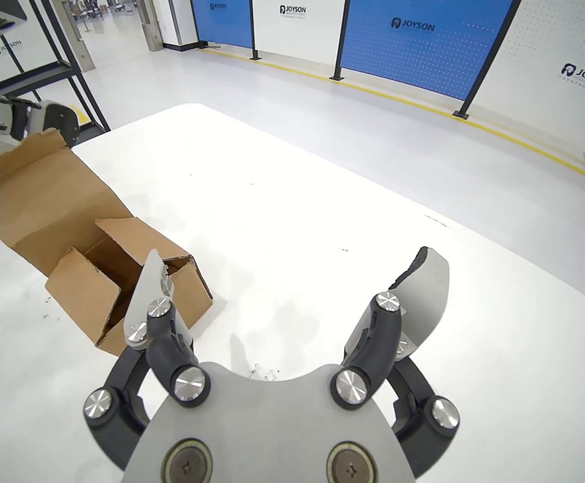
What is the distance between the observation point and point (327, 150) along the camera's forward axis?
5.265ft

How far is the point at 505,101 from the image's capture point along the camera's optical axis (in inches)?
64.72

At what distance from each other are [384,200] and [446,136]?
2.014m

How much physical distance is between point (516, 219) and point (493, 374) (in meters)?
1.566

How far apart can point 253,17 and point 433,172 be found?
305.5 centimetres

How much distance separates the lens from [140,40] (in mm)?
3355

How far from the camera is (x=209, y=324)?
0.743 feet

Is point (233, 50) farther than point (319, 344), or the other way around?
point (233, 50)

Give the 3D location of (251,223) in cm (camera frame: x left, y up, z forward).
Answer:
(3.8, 2.5, 30.6)

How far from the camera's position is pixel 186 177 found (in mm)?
372

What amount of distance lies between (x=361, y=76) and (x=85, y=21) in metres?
4.399

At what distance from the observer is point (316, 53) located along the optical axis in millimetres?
2439

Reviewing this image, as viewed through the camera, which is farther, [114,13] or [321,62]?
[114,13]

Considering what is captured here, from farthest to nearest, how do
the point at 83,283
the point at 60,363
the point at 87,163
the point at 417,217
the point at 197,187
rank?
the point at 87,163 → the point at 197,187 → the point at 417,217 → the point at 60,363 → the point at 83,283

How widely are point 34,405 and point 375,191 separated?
458 millimetres

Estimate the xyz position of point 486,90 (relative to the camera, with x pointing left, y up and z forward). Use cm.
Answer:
(-180.5, 131.5, 168.7)

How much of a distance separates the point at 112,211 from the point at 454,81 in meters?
2.743

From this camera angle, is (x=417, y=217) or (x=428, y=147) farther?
(x=428, y=147)

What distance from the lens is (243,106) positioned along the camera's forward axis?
6.820ft

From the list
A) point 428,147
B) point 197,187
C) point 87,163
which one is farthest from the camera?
point 428,147

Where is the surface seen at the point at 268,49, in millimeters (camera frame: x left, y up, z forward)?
(126, 2595, 2828)

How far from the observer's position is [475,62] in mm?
1599

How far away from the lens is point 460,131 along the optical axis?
1.752 meters
